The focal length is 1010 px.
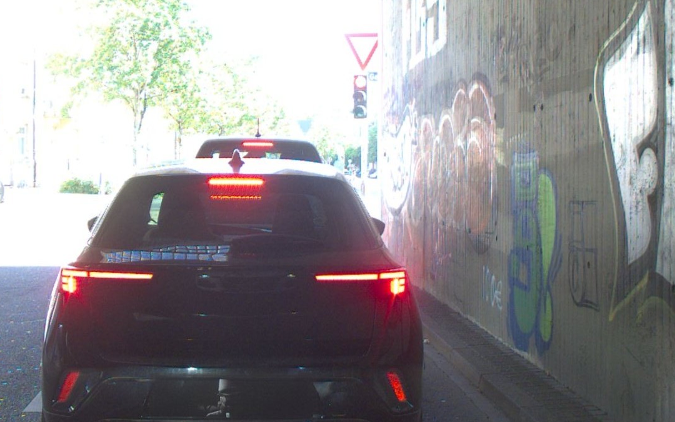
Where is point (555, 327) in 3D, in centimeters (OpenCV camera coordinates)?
(153, 78, 725)

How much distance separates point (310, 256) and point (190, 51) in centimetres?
5393

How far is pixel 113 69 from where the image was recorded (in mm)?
53249

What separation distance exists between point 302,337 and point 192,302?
1.76ft

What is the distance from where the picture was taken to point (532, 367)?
740 centimetres

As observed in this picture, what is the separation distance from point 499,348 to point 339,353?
13.2ft

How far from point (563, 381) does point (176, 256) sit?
141 inches

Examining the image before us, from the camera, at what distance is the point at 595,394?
640 centimetres

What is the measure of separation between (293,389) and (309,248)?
60 centimetres

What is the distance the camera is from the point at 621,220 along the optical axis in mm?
6031

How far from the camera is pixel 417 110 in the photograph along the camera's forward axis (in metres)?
12.6

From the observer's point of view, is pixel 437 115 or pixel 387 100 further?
pixel 387 100

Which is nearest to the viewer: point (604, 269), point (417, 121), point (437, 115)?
point (604, 269)

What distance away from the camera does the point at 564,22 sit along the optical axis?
695 cm

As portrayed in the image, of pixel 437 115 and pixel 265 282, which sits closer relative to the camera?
pixel 265 282

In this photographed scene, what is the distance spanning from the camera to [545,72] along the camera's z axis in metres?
7.43

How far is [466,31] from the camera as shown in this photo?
993cm

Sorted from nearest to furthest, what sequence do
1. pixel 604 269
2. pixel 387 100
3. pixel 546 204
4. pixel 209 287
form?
pixel 209 287 → pixel 604 269 → pixel 546 204 → pixel 387 100

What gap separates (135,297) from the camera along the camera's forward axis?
4272 mm

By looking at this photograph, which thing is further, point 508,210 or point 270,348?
point 508,210

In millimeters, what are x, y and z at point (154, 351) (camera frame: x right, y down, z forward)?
(-764, 556, 4191)

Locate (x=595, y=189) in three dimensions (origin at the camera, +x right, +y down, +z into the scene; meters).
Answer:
(1.62, -0.13, 6.44)

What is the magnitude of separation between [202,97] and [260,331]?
187ft
